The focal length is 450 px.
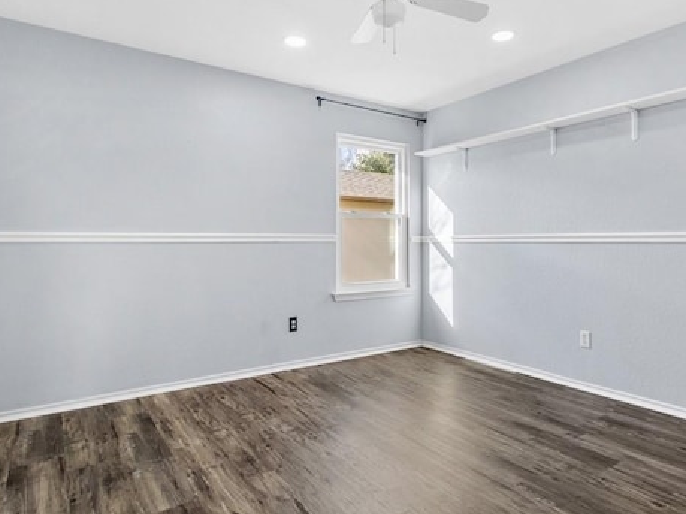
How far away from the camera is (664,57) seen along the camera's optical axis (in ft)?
9.04

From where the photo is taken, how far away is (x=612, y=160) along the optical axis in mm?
3036

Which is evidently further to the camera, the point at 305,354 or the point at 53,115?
the point at 305,354

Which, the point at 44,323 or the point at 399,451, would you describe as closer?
the point at 399,451

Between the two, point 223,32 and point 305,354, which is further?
point 305,354

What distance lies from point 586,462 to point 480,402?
90 cm

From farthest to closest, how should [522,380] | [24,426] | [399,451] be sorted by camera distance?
1. [522,380]
2. [24,426]
3. [399,451]

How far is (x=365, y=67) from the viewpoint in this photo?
350 cm

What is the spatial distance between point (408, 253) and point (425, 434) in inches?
93.6

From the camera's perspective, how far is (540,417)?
8.87 feet

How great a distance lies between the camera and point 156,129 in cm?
333

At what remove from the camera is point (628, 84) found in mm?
2941

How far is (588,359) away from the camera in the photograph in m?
3.18

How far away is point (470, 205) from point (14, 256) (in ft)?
11.4

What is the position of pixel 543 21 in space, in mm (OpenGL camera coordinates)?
(1235, 1444, -2720)

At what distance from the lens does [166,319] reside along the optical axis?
3362 millimetres

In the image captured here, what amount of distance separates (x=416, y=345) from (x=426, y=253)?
3.19 ft

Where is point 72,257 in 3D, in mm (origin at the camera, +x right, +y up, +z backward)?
(-1765, -7, -3047)

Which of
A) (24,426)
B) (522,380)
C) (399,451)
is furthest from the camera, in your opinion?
(522,380)

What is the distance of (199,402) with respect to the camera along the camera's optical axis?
3102mm

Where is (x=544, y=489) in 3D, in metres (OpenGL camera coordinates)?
(0.88, -1.02, -1.90)

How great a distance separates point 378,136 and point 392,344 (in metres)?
2.07

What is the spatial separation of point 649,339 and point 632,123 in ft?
4.70
